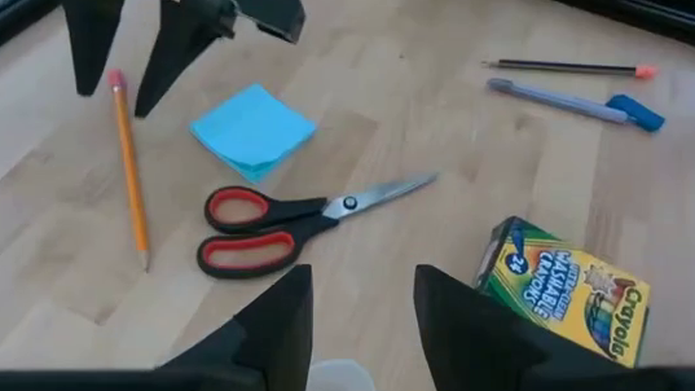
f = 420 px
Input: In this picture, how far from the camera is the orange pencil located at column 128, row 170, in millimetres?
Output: Around 313 millimetres.
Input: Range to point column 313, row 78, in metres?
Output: Around 0.397 metres.
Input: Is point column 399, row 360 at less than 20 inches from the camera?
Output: Yes.
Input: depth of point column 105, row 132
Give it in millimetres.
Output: Around 336 millimetres.
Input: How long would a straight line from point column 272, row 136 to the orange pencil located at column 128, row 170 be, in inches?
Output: Around 4.5 inches.
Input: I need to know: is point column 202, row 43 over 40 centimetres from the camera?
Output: No.
